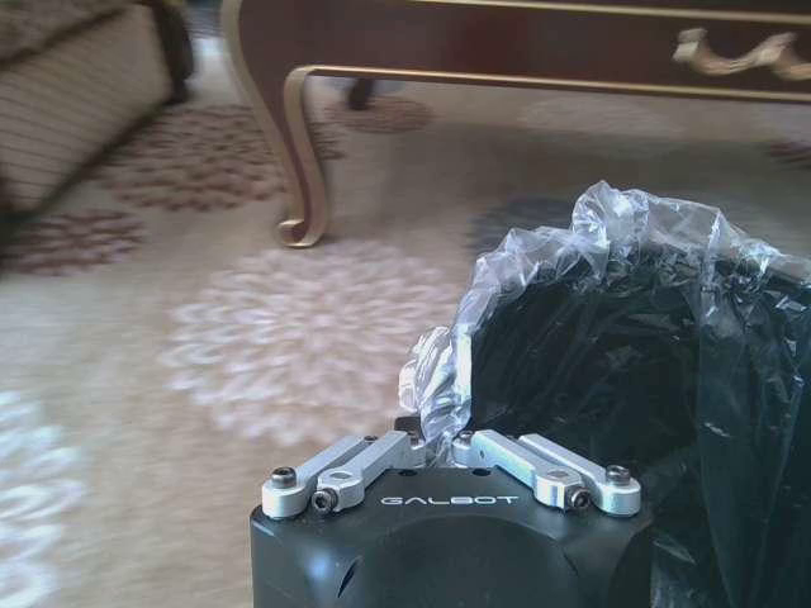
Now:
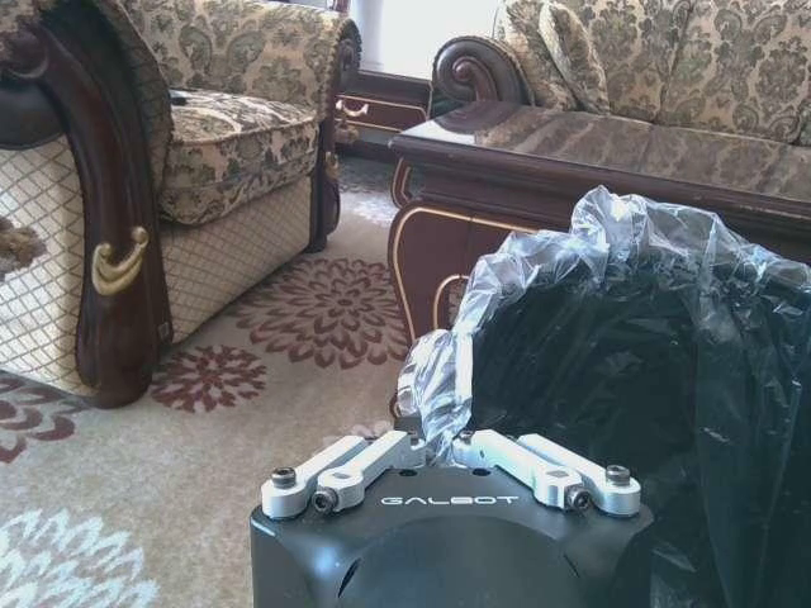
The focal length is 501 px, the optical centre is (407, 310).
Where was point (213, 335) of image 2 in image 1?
[74, 200]
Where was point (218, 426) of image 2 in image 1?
[95, 283]
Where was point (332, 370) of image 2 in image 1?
[216, 213]
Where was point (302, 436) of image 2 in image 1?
[190, 277]
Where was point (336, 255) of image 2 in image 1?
[202, 103]
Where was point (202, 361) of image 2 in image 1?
[63, 227]
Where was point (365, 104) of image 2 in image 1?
out of view
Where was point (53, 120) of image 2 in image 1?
out of view
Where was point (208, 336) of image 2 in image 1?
[68, 202]
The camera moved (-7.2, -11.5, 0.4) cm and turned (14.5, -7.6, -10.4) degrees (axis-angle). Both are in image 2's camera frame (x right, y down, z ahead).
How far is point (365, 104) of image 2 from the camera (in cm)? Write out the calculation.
In image 1: out of view, so can't triangulate
Depth ≈ 195.5 cm
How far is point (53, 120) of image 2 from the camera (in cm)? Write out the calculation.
In image 1: out of view, so can't triangulate
Depth ≈ 63.3 cm
